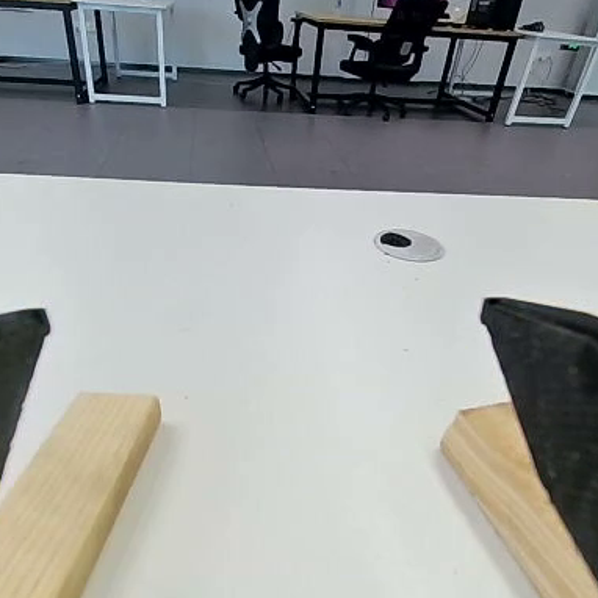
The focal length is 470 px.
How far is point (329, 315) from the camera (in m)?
0.324
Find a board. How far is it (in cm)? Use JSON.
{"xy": [18, 579], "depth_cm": 15.7}
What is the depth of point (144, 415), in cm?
21.3
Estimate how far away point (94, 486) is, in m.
0.186
